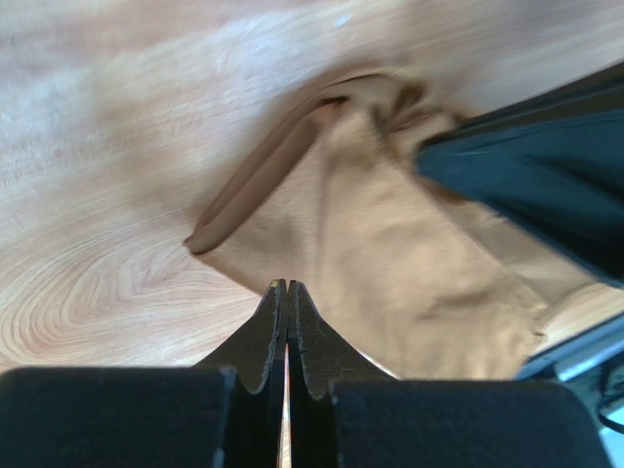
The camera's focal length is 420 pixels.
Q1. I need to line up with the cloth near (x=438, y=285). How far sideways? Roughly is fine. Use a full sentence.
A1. Laterally, the cloth near (x=438, y=285) lies away from the gripper tips by 9cm right.

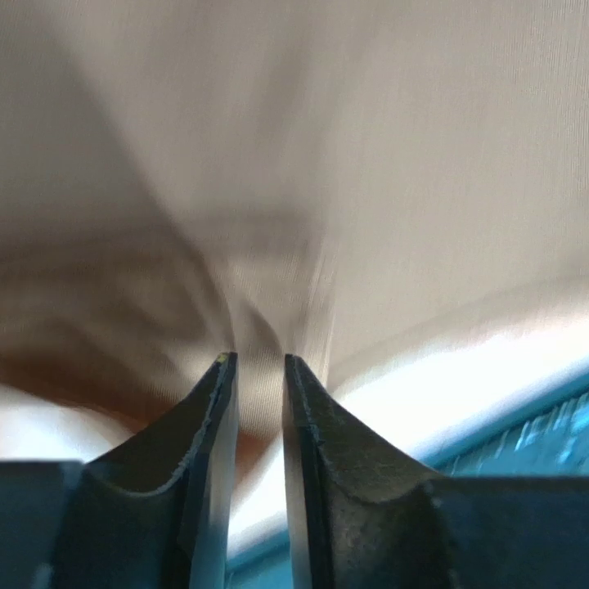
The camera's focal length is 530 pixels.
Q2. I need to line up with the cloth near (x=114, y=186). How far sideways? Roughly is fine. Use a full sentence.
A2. Laterally, the cloth near (x=114, y=186) lies away from the gripper tips by 4cm left.

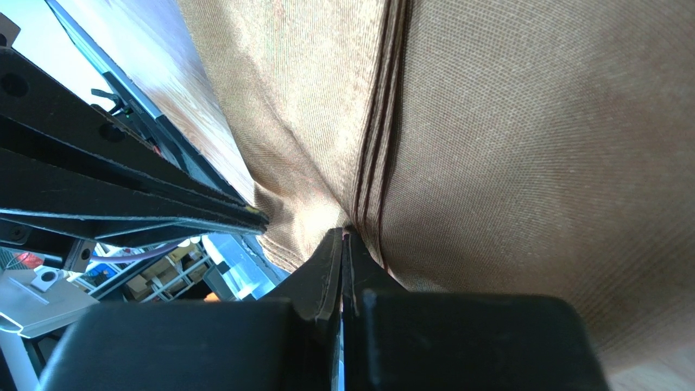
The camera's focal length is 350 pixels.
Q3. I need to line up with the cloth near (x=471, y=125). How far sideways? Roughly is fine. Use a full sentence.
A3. Laterally, the cloth near (x=471, y=125) lies away from the gripper tips by 3cm right.

